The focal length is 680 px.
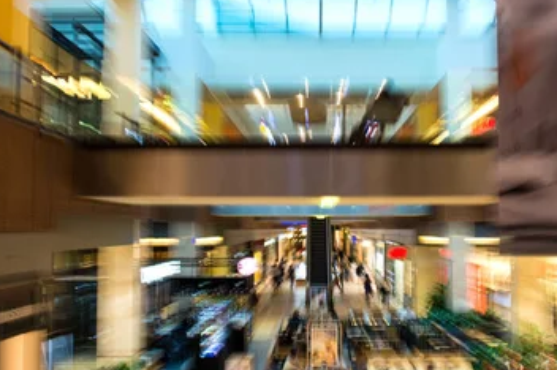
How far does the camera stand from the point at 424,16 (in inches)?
468

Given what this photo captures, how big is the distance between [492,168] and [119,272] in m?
8.28

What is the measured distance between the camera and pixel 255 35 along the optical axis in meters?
11.6

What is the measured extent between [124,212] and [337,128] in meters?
4.67

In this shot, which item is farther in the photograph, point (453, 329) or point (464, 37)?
point (453, 329)

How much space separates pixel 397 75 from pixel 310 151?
2199 millimetres

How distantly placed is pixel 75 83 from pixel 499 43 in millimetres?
6040

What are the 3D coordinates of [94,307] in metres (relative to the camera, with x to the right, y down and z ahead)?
(-3.69, 2.47, 14.34)

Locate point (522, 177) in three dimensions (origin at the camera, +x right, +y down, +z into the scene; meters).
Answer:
(2.02, -0.06, 5.46)

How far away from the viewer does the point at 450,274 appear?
1907 cm

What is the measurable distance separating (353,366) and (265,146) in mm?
5217

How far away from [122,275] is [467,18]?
8.47m

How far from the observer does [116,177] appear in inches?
379

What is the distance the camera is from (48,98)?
8.57 m

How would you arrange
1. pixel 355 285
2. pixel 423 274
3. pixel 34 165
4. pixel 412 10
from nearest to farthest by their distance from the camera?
1. pixel 34 165
2. pixel 412 10
3. pixel 423 274
4. pixel 355 285

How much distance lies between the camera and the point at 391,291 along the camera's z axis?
2989 centimetres

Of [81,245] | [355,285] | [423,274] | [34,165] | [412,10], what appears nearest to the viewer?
[34,165]

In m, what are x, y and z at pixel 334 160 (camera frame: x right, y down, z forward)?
(0.78, -0.34, 9.39)

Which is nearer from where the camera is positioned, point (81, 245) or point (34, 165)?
point (34, 165)

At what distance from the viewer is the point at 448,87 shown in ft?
32.5

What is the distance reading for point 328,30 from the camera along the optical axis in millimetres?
11385

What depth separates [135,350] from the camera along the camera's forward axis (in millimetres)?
14275

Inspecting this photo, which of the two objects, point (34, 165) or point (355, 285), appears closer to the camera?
point (34, 165)
